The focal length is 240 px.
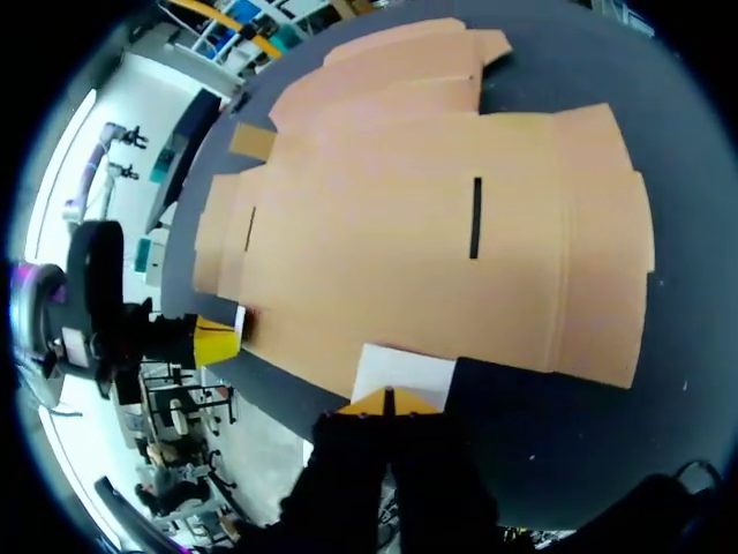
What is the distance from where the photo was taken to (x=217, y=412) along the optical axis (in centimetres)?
161.5

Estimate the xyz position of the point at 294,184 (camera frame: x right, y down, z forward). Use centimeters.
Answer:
(-7.6, -9.3, 17.5)

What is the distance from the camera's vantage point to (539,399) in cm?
8.7

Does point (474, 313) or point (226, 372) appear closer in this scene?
point (474, 313)

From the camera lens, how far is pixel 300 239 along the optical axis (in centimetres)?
16.2

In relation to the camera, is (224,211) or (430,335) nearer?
(430,335)

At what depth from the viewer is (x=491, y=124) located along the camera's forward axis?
107 mm

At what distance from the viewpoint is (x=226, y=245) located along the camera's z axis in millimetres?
213

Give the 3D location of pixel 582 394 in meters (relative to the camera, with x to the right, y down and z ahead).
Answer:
(0.091, 0.045, 0.078)

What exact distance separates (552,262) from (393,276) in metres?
0.08

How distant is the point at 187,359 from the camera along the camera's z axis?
0.12 m

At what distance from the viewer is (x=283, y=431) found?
1.18 meters

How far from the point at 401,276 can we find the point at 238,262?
0.17 m

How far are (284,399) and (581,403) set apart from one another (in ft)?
0.62

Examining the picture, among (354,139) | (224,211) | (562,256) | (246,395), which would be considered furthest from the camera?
(224,211)

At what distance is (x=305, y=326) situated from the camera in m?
0.15

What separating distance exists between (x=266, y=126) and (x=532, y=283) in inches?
13.50

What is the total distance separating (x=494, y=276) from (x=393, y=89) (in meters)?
0.17

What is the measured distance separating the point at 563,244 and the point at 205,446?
10.688 ft

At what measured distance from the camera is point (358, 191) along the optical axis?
0.471 ft

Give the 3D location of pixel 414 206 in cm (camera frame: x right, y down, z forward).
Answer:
(1.5, -4.9, 12.5)

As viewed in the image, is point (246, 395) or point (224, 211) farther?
point (224, 211)

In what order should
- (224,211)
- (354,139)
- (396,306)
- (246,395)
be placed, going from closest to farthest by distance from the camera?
(396,306)
(354,139)
(246,395)
(224,211)
